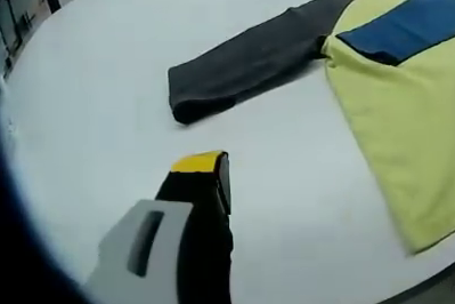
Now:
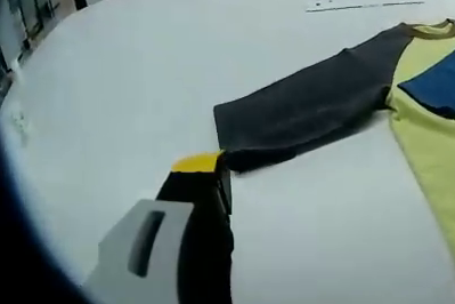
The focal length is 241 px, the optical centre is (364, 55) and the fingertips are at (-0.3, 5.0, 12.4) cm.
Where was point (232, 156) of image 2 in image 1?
[179, 108]
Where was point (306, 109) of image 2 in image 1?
[247, 62]
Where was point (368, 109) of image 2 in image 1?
[305, 58]
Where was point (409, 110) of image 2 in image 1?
[346, 57]
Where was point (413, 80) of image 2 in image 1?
[353, 31]
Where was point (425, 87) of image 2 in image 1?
[365, 36]
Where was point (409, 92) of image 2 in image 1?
[347, 41]
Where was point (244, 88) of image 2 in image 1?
[196, 51]
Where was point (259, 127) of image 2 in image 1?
[205, 82]
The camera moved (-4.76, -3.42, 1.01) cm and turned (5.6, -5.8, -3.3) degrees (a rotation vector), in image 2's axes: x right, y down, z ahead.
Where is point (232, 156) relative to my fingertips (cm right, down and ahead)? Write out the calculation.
Same point in image 1: (179, 108)
Lens distortion: too large to triangulate
Depth by eye ≈ 19.8 cm
Right of the camera ≈ -13.1 cm
Down from the camera ≈ 10.0 cm
From the fingertips = (right, down, depth) - fingertips = (-13.1, 10.0, 19.8) - (-0.3, 5.0, 12.4) = (-12.8, 5.0, 7.4) cm
Would closing now pinch that exact spot? no
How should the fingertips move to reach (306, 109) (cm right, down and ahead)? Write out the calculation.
Same point in image 1: (247, 62)
Lens distortion: too large to triangulate
Depth by eye ≈ 27.0 cm
Right of the camera ≈ -6.8 cm
Down from the camera ≈ 6.2 cm
From the fingertips = (right, down, depth) - fingertips = (-6.8, 6.2, 27.0) - (-0.3, 5.0, 12.4) = (-6.5, 1.2, 14.6) cm
Would closing now pinch that exact spot? no
